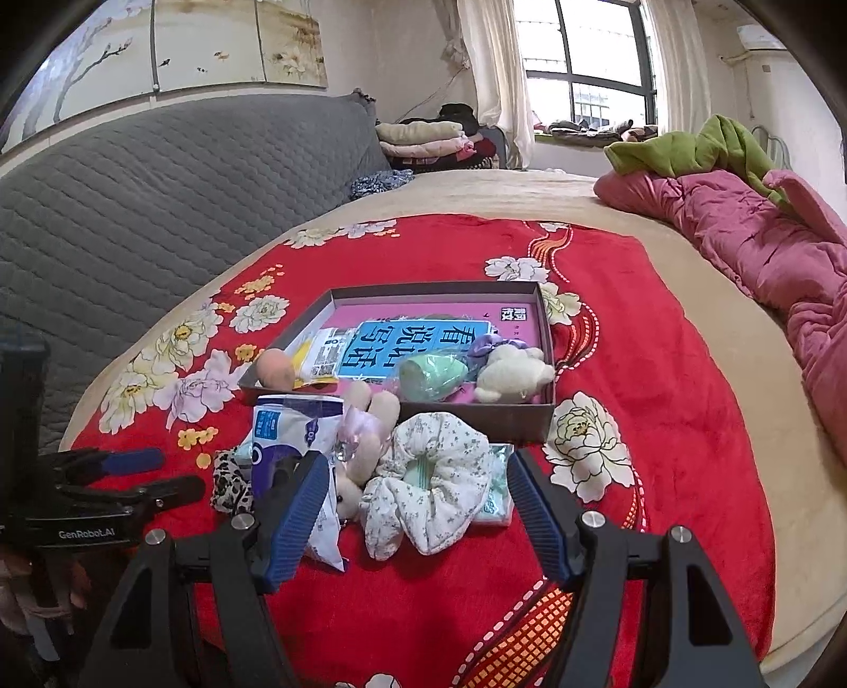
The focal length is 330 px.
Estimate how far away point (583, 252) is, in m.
0.50
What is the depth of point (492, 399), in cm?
24.0
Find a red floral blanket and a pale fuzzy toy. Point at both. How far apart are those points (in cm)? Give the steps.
Red floral blanket: at (648, 435), depth ≈ 22.8 cm
Pale fuzzy toy: at (513, 376), depth ≈ 24.0 cm
Gap in the image plane ≈ 13.8 cm
Depth gap = 24.0 - 22.8 = 1.2 cm
Straight-line distance = √(gap in the image plane² + depth gap²) = √(13.8² + 1.2²) = 13.9 cm
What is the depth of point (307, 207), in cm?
105.2
